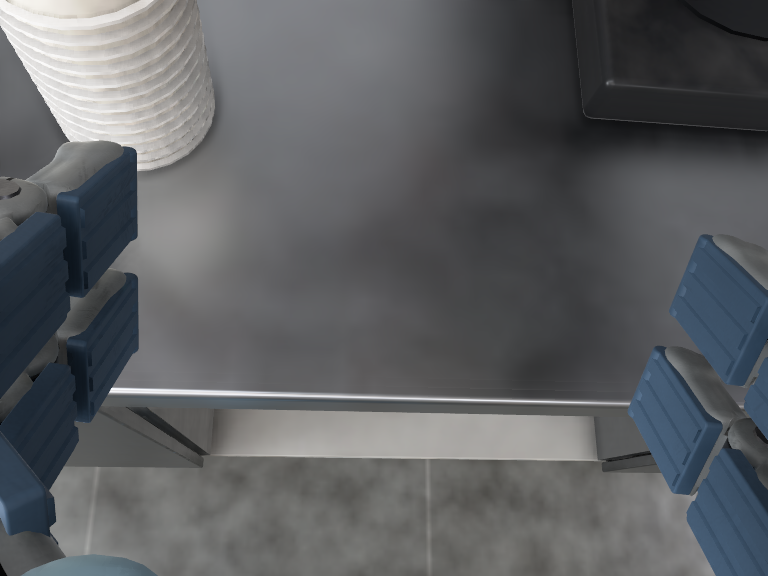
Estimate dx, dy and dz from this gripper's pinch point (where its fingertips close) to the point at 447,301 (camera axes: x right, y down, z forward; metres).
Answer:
(0.031, 0.005, 0.241)

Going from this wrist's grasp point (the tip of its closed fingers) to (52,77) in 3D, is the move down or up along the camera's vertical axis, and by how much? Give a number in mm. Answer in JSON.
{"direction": "up", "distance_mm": 97}

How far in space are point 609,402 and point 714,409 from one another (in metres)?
0.257

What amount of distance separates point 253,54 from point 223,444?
87.9cm

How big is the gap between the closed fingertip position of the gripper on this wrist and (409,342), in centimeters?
23.3

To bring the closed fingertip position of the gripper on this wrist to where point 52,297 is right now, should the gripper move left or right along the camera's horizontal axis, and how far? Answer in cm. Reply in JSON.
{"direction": "left", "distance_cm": 5.6}

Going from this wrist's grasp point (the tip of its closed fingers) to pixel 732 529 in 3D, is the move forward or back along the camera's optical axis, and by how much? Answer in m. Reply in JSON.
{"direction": "back", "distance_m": 0.028}

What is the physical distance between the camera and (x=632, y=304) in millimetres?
404

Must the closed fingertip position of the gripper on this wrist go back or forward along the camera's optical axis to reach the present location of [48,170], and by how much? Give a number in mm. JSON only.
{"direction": "back", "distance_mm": 29}

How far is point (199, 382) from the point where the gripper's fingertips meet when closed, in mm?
238

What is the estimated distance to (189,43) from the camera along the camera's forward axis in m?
0.336

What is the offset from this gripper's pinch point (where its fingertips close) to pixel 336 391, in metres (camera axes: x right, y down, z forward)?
(-0.030, 0.052, 0.218)

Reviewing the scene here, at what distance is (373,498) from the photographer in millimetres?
1286

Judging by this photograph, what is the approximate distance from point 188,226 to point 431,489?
1.026 metres

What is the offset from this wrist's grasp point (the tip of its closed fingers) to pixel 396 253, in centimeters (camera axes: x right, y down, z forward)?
(0.2, -2.2, 24.7)

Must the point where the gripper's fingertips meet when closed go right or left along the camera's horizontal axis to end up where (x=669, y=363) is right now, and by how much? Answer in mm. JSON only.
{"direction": "right", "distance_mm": 57}

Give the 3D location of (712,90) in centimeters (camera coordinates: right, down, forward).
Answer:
(19.4, -11.7, 41.1)

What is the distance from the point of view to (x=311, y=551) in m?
1.244

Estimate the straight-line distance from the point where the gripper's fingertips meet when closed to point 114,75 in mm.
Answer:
229

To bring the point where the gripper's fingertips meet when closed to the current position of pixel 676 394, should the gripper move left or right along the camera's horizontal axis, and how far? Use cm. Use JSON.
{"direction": "right", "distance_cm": 5.6}
